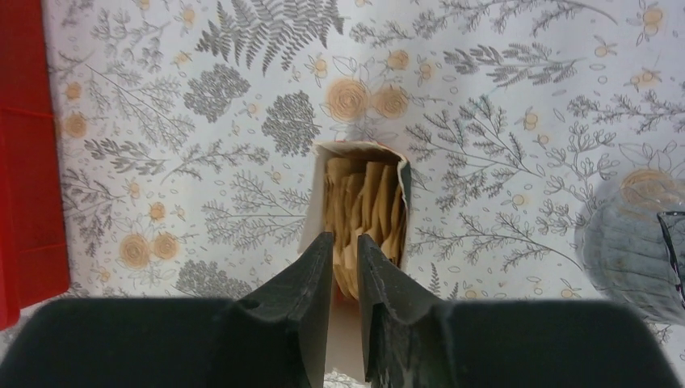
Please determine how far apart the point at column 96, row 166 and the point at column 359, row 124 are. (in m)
0.305 metres
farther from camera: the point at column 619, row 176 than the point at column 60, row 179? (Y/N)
N
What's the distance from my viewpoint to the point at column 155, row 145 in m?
0.375 metres
